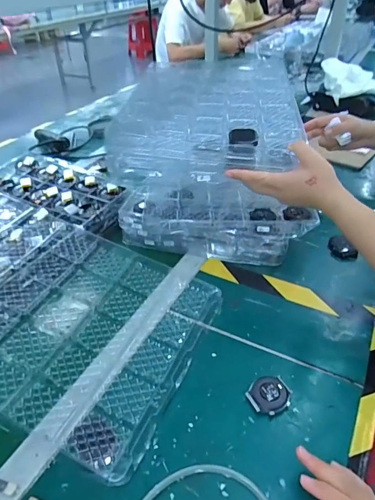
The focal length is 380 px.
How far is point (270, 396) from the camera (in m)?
0.453
